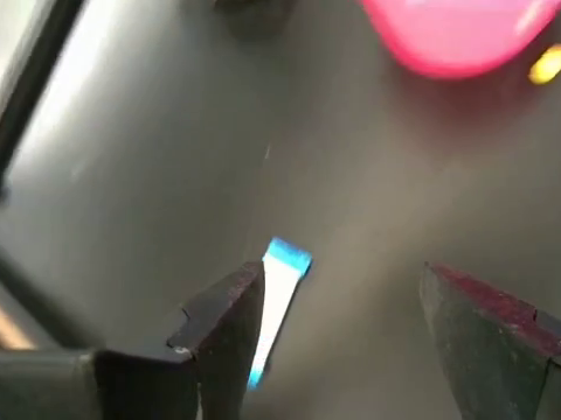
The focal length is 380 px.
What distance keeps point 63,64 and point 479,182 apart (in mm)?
414

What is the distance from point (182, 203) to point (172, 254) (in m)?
0.044

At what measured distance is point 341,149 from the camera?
10.80 inches

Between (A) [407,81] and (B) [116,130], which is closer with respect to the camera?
(A) [407,81]

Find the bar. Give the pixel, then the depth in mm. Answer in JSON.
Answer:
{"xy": [278, 286], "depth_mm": 272}

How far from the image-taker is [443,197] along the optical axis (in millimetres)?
243

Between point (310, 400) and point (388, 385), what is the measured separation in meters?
0.055

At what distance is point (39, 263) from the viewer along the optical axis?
37.7 cm

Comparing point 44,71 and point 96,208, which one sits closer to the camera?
point 96,208

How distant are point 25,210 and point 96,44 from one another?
184mm

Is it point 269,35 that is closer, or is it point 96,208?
point 269,35

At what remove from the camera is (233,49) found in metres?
0.323

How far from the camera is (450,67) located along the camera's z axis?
204mm

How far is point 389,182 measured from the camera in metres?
0.257

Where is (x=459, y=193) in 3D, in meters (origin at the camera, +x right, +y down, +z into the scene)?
(0.116, -0.011, 0.239)

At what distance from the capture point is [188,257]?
1.023 feet

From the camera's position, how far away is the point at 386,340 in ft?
0.801

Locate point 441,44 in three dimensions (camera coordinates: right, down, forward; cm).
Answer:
(8.2, -8.4, 18.9)
